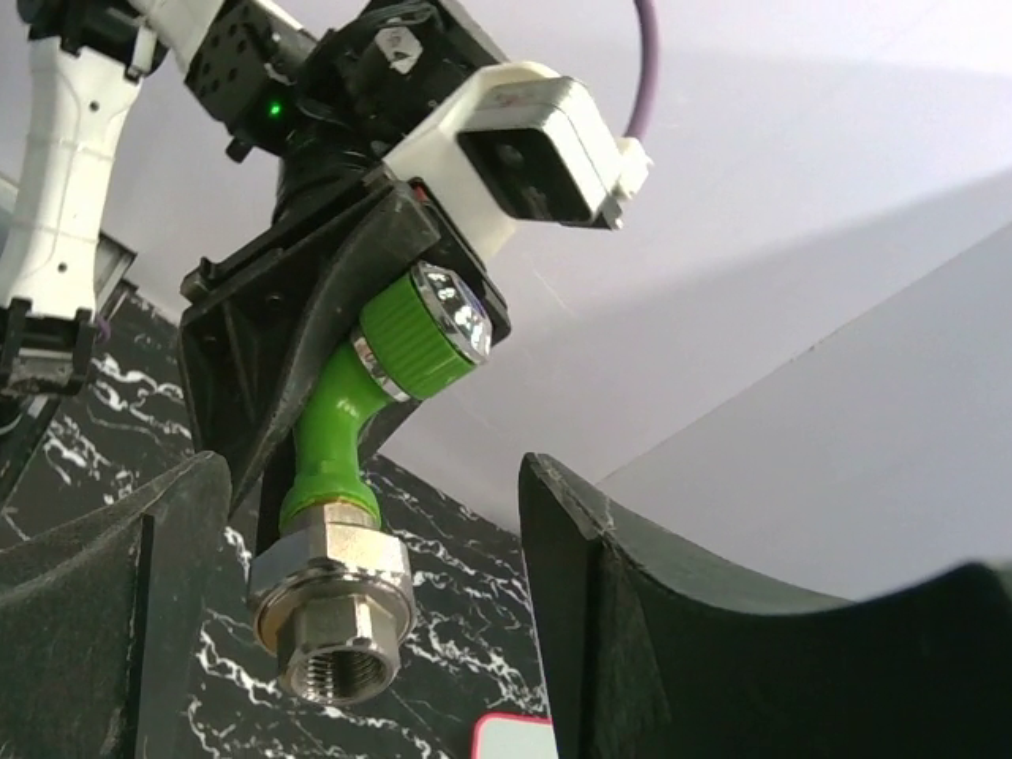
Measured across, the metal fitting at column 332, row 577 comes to 1.5 inches.
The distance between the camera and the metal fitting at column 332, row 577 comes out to 6.0 inches.
